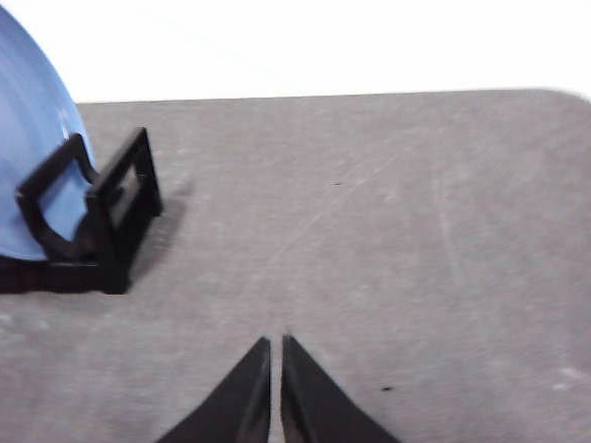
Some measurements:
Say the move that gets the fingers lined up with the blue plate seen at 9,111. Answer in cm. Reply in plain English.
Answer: Needs 20 cm left and 4 cm up to point at the blue plate.
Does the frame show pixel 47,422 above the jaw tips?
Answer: No.
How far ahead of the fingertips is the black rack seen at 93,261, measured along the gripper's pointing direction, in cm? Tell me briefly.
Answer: It's 19 cm.
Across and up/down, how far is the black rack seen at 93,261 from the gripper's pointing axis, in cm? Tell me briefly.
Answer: It's 13 cm left and 6 cm down.
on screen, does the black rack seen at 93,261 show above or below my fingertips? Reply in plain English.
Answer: In the shot, the black rack seen at 93,261 is above the fingertips.
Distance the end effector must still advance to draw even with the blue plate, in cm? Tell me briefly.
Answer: 27 cm ahead.
